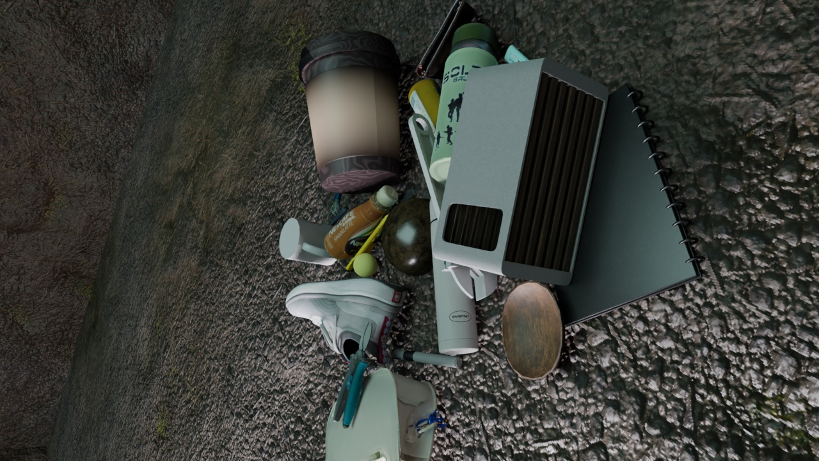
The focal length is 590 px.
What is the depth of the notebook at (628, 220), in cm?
66.1
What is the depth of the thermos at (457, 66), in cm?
79.5
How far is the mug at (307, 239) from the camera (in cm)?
107.2
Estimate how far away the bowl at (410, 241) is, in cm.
89.4
